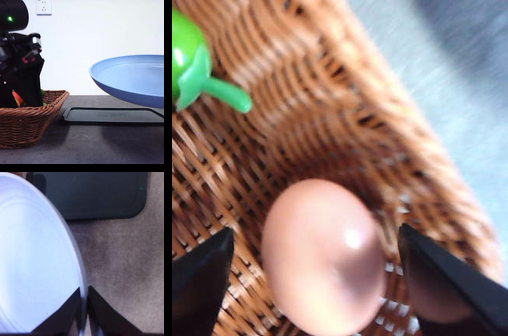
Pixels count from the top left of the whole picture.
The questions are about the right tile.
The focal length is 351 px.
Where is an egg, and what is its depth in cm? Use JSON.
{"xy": [322, 254], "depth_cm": 11.5}
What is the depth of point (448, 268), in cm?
9.2
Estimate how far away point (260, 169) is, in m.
0.147
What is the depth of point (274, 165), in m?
0.146
